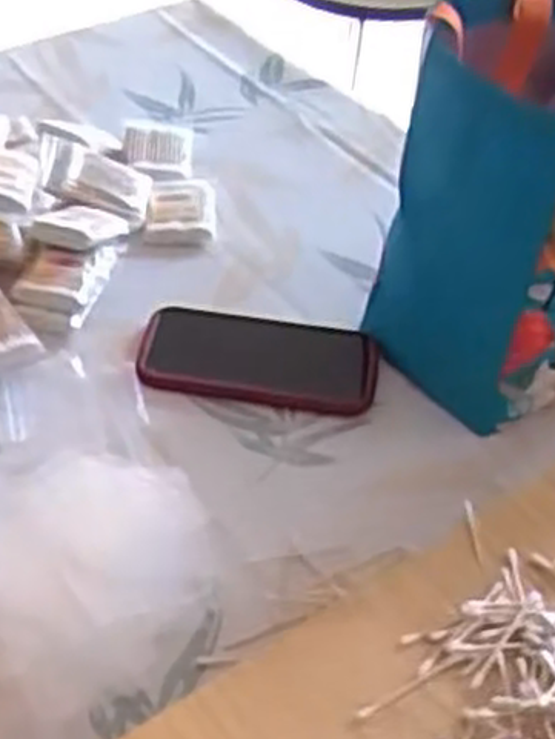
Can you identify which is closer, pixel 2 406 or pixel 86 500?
pixel 86 500

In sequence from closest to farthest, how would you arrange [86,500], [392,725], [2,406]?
[392,725], [86,500], [2,406]

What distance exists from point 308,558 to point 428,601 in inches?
4.39

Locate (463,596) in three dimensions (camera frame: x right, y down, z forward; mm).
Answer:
(103, 126, 637)

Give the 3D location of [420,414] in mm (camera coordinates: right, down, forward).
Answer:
(106, 33, 858)

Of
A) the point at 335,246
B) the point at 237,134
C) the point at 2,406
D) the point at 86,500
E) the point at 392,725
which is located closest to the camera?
the point at 392,725

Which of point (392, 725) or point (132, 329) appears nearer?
point (392, 725)

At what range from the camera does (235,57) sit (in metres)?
1.25

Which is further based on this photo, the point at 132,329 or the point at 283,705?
the point at 132,329

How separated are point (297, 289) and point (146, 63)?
0.40 meters

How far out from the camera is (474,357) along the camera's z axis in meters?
0.81

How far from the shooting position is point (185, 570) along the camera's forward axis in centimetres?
69.3

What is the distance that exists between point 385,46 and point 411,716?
111.8cm

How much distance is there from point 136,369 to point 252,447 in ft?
0.37

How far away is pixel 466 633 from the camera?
2.032 feet

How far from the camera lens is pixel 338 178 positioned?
107.4 cm

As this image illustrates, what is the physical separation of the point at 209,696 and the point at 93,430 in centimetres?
25.7

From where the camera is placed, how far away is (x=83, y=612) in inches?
25.84

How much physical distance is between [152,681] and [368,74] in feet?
3.62

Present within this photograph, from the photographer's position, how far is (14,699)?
24.62 inches

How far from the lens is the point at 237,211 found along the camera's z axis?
1020mm

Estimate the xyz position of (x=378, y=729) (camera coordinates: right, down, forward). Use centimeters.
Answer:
(5.1, 18.0, 57.9)

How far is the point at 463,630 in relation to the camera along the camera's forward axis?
0.62 metres
